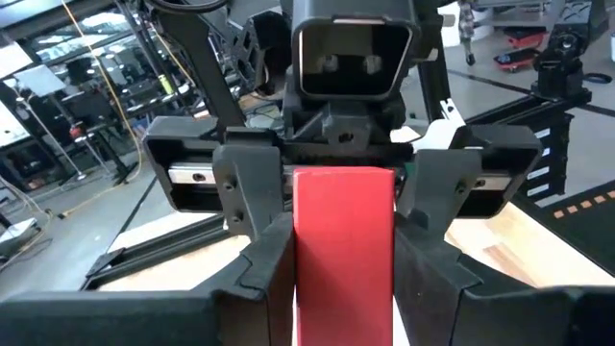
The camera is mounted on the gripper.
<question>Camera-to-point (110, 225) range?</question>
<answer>About 3.24 meters from the camera.</answer>
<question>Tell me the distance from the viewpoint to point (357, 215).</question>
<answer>The camera is 0.09 meters from point (357, 215).</answer>
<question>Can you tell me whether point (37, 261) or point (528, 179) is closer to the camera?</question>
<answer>Looks like point (528, 179).</answer>
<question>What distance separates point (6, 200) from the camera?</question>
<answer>4.36 meters or so.</answer>
